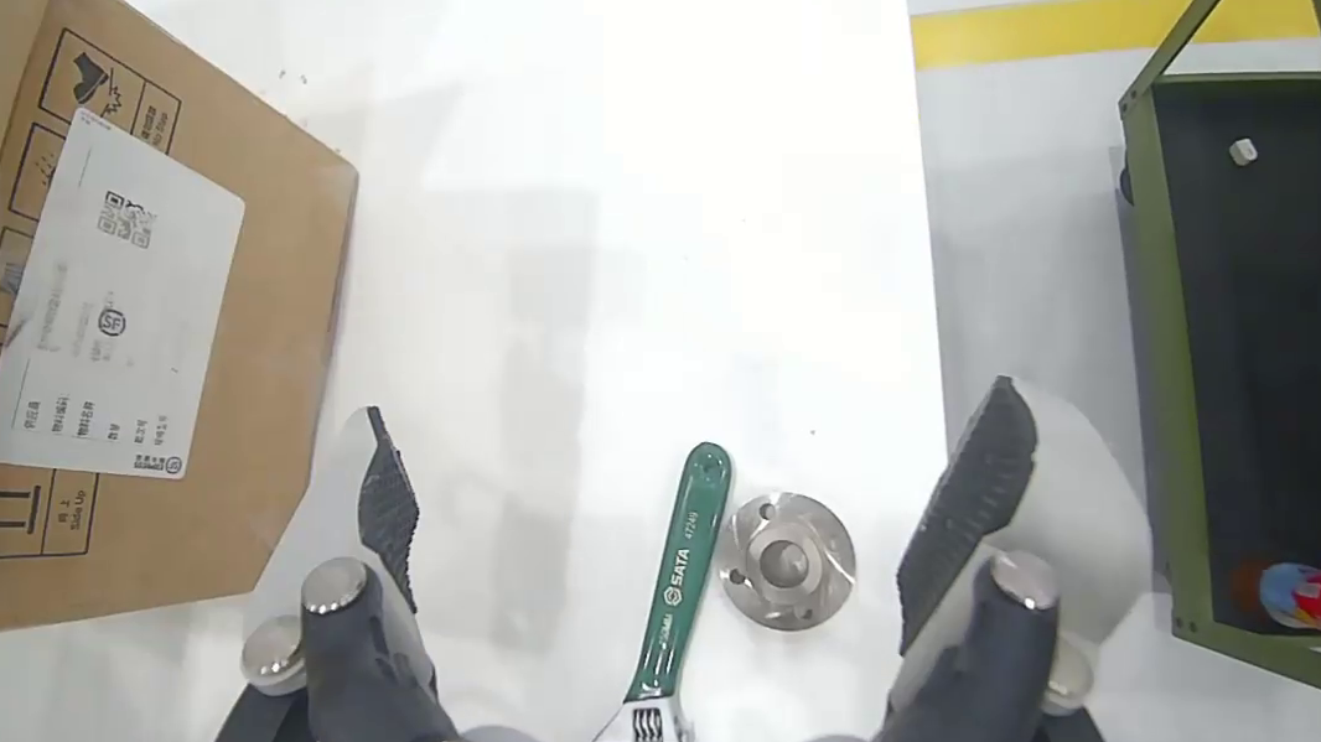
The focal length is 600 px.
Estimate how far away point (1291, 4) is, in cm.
79.4
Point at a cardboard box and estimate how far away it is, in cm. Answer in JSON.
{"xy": [27, 554], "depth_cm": 19.3}
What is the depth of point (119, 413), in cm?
22.7
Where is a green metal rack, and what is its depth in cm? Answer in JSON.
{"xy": [1316, 368], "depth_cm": 61.6}
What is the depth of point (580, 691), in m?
0.27
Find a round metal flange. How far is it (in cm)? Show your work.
Location: (782, 559)
Edge pixels: (736, 511), (836, 611)
Apparent span = √((836 − 736)² + (611 − 511)²) = 141 px
Physical span ≈ 5.7 cm
Depth = focal length × physical span / apparent span = 600 × 5.7 / 141 = 24.3 cm
